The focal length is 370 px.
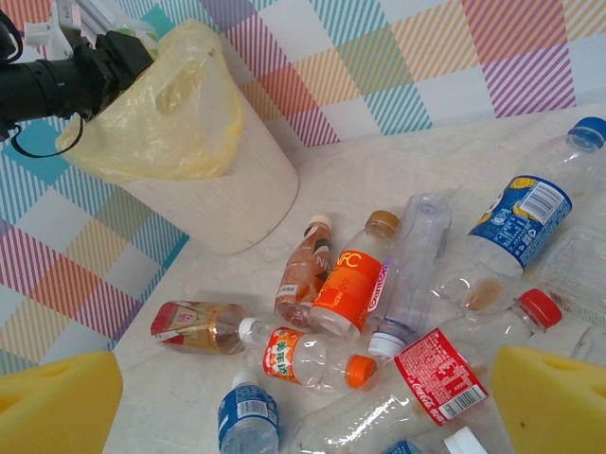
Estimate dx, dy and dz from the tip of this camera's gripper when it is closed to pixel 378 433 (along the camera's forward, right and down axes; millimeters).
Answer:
(209, 64, 133)

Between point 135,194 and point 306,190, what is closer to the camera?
point 135,194

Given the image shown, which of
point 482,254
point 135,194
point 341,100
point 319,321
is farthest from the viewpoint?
point 341,100

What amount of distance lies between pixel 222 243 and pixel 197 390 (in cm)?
23.1

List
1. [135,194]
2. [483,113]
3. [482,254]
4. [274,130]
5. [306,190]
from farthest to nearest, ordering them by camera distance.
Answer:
[274,130] → [306,190] → [135,194] → [483,113] → [482,254]

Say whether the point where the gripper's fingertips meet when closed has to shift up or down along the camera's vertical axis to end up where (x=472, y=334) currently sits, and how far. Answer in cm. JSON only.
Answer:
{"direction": "down", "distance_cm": 5.0}

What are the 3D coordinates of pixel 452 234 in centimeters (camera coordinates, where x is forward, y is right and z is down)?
(41.8, 17.3, 0.7)

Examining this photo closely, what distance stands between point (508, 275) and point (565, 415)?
28.6 centimetres

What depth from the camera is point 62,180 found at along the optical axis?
2.195 feet

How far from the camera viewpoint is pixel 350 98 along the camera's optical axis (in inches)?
23.11

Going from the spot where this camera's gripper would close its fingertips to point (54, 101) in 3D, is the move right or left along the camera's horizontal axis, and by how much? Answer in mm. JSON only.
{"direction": "left", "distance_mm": 265}

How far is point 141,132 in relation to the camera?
0.452 meters

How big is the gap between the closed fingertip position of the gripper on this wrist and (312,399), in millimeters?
333

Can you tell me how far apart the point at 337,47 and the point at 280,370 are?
43.1 centimetres

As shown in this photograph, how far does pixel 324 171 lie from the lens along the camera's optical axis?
64.8 cm

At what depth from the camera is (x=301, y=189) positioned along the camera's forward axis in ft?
2.141

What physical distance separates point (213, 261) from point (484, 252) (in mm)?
470

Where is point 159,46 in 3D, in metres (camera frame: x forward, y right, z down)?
(0.498, -0.188, -0.245)

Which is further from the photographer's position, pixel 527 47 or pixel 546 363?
pixel 527 47

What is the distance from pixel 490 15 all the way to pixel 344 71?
205 millimetres

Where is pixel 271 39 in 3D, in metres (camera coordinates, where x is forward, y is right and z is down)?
(0.563, -0.041, -0.288)

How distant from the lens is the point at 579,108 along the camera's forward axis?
1.391 ft

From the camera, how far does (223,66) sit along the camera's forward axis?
0.495 m

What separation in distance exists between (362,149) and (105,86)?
1.264 ft

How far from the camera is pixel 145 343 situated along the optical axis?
2.075 feet

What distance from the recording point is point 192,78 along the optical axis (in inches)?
18.24

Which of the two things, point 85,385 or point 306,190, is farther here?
point 306,190
